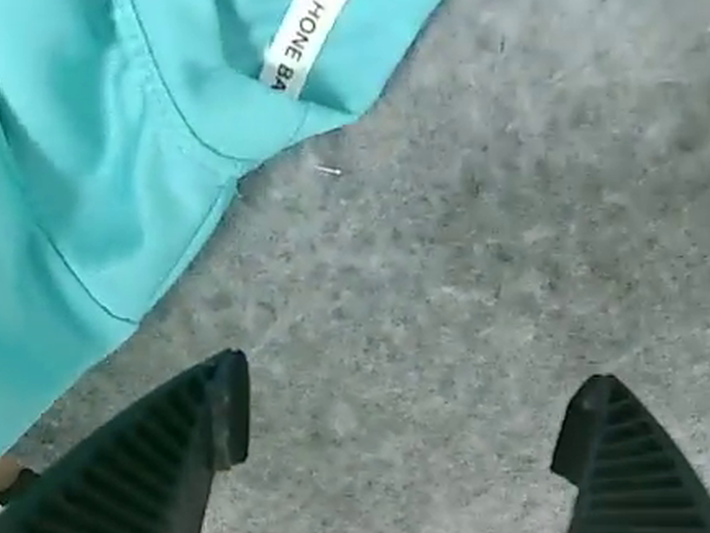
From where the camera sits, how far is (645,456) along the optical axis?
105 millimetres

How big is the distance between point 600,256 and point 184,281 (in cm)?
10.6

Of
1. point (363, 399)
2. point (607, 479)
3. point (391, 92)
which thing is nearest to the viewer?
point (607, 479)

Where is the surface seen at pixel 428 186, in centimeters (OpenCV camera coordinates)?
(1.8, -1.9, 18.0)

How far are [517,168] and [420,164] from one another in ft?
0.08

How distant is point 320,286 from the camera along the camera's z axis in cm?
19.0

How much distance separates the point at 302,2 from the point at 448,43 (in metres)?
0.03

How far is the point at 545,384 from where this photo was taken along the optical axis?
20.7cm

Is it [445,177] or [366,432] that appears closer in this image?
[445,177]

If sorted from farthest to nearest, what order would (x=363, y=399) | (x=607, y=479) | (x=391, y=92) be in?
1. (x=363, y=399)
2. (x=391, y=92)
3. (x=607, y=479)

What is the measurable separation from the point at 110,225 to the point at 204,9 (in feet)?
0.18

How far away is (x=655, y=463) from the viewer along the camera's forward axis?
10.4cm

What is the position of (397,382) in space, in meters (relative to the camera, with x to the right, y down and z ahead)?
(0.012, 0.032, 0.203)

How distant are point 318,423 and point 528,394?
58 mm

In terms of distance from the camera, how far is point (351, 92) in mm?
169

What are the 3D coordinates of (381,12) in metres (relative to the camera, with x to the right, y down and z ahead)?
(0.006, -0.056, 0.162)

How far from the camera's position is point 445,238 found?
7.34 inches

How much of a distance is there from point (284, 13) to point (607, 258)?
0.328 feet

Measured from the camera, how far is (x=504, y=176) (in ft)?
0.59

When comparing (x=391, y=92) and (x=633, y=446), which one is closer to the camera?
(x=633, y=446)

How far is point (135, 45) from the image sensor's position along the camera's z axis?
16.1cm

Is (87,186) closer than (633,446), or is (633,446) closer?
(633,446)

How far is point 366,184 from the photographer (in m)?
0.18
